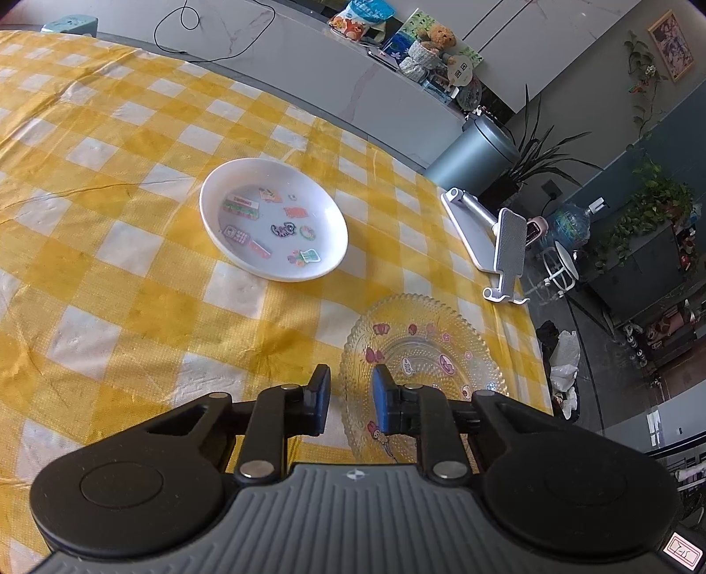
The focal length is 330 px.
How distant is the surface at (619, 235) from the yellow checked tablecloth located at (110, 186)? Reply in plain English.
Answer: I'd say 269 centimeters.
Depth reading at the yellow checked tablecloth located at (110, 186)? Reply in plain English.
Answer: Somewhere near 15 centimeters.
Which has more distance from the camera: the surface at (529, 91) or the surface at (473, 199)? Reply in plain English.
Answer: The farther one is the surface at (529, 91).
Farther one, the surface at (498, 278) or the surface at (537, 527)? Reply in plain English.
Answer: The surface at (498, 278) lies farther out.
